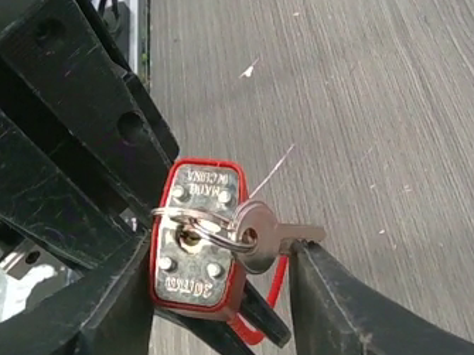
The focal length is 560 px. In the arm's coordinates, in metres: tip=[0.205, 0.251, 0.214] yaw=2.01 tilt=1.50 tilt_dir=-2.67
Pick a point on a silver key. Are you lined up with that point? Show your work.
Silver key: at (273, 234)
Going straight down, the gripper lands at: (221, 245)
Offset right in the image ≈ 0.018 m
Offset up in the image ≈ -0.006 m
Image right, in the arm's axes = (cos(yaw), sin(yaw)) = (cos(2.01), sin(2.01)) = (-0.425, 0.905)
Image up, in the arm's axes = (-sin(yaw), cos(yaw)) = (-0.905, -0.425)
Move = offset right × image right + offset up × image up = 0.018 × (-0.425, 0.905) + (-0.006) × (-0.905, -0.425) = (-0.002, 0.019) m
Target = tip + move = (0.205, 0.251) + (-0.002, 0.019) = (0.203, 0.270) m
Length of the move = √((-0.002)² + 0.019²) = 0.019 m
Lined up (within 0.02 m)? 0.019 < 0.02, so yes
